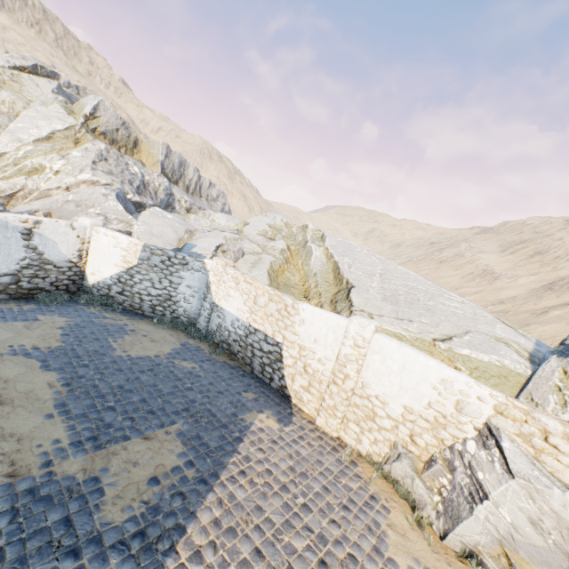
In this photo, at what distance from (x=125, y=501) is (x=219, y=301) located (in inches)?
287

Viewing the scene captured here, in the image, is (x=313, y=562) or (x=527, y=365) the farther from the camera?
(x=527, y=365)

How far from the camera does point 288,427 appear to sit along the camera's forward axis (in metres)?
7.52

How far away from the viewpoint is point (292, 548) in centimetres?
459

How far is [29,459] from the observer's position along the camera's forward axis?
15.7 ft

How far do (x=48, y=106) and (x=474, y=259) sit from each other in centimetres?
7881

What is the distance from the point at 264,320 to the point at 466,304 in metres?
7.79

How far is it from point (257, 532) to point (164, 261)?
982 cm

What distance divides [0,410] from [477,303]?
55442mm

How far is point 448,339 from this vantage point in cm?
918

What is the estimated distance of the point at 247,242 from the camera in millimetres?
17969

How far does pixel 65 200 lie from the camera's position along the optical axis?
1714cm

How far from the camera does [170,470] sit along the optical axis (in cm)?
532

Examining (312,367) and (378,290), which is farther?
(378,290)

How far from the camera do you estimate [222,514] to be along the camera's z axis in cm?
480

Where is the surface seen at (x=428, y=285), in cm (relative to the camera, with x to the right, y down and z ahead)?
(619, 6, 1227)

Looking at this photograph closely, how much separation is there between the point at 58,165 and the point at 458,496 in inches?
1027

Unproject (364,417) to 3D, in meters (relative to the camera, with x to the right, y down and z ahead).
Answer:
(2.06, 3.40, 7.29)

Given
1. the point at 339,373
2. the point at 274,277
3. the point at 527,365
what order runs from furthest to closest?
the point at 274,277
the point at 527,365
the point at 339,373

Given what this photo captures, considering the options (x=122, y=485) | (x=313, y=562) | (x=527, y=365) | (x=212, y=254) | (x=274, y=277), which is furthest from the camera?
(x=274, y=277)

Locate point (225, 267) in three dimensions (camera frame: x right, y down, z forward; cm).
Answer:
(-233, -68, 1123)

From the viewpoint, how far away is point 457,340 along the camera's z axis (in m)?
9.12

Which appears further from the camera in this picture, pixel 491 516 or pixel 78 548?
pixel 491 516
